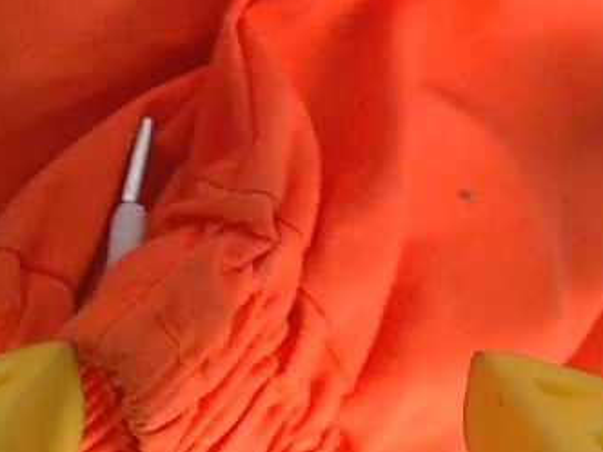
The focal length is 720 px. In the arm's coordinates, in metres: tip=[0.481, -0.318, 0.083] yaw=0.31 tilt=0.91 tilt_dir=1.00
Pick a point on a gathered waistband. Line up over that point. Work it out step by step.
Gathered waistband: pixel (209, 425)
Going straight down, the gripper lands at: (241, 372)
Offset right in the image ≈ -0.005 m
Offset up in the image ≈ -0.006 m
Image right, in the arm's axes = (cos(yaw), sin(yaw)) = (cos(0.31), sin(0.31)) = (0.952, 0.305)
Image up, in the arm's axes = (-sin(yaw), cos(yaw)) = (-0.305, 0.952)
Move = offset right * image right + offset up * image up = -0.005 * (0.952, 0.305) + (-0.006) * (-0.305, 0.952) = (-0.003, -0.007) m
Target = tip + move = (0.481, -0.318) + (-0.003, -0.007) = (0.478, -0.325) m
Distance to move = sqrt((-0.003)^2 + (-0.007)^2) = 0.008 m
Lined up before the move (within 0.02 m)? 0.008 < 0.02, so yes
